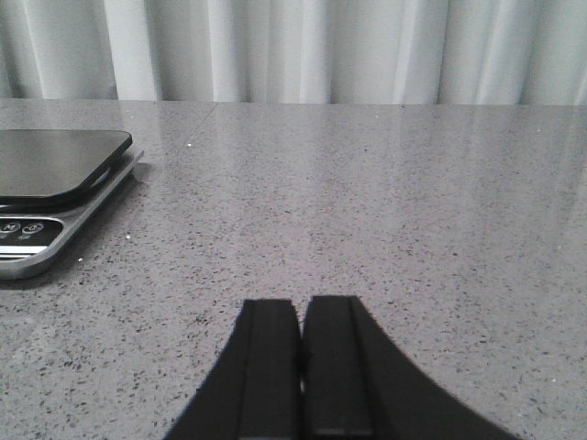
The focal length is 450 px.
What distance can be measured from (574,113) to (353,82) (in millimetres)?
310

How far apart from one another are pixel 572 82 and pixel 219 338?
67.1 centimetres

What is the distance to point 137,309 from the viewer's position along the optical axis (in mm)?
250

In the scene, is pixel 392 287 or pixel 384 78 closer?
pixel 392 287

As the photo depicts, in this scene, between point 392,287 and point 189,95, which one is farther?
point 189,95

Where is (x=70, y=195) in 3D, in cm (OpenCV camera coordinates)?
(-14.9, -0.9, 30.7)

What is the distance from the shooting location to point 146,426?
7.27 inches

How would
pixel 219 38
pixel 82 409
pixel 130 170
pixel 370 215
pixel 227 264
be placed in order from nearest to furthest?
pixel 82 409
pixel 227 264
pixel 370 215
pixel 130 170
pixel 219 38

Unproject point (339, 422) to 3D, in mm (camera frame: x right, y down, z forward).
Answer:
(8, 33, 70)

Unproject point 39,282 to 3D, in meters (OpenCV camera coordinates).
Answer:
(-0.149, 0.044, 0.271)

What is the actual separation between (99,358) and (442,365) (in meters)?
0.163

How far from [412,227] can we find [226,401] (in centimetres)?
28.3

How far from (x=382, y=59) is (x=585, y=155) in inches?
12.22

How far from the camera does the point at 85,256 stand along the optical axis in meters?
0.298

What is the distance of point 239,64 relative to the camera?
2.211 ft

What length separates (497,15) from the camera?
0.626 m

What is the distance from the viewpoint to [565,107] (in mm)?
658

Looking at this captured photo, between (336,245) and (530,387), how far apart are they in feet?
0.470

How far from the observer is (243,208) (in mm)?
362

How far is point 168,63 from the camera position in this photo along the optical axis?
68.0cm

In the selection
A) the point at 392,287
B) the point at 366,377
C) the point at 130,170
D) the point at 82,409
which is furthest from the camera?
the point at 130,170

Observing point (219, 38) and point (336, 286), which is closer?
point (336, 286)

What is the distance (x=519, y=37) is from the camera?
25.00 inches
